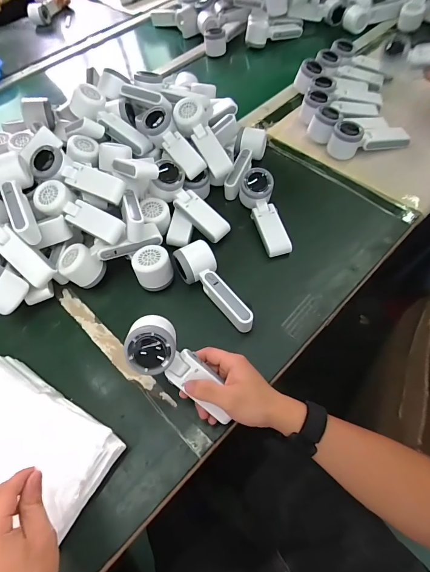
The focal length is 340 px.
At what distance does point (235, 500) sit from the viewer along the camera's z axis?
58.5cm

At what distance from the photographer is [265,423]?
1.284 feet

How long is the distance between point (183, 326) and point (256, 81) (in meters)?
0.855

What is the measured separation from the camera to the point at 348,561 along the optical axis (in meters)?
0.477

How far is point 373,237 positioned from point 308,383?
63.3cm

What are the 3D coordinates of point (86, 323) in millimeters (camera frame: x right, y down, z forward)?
(-202, 59, 529)

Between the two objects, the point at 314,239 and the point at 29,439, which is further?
the point at 314,239

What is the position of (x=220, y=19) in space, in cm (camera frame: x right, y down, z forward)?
(1.7, -77.7, 98.0)

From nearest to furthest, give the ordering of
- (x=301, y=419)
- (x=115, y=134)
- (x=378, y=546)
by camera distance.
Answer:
1. (x=301, y=419)
2. (x=378, y=546)
3. (x=115, y=134)

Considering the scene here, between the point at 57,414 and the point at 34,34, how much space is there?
1352 millimetres

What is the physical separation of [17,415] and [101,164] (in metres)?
0.431

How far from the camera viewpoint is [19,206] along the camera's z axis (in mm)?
493

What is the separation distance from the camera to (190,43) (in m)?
1.036

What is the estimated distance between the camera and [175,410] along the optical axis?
0.451 m

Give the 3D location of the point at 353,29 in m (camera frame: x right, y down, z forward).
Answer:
(0.383, -0.712, 0.932)

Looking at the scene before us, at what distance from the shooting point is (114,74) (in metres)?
0.674

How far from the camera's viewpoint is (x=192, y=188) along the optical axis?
60.3cm

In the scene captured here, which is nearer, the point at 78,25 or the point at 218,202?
the point at 218,202

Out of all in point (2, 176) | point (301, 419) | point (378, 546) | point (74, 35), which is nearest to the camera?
point (301, 419)

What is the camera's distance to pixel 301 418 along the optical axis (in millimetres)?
391

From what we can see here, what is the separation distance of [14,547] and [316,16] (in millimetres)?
1268

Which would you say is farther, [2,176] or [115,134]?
[115,134]

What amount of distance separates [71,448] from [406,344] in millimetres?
716
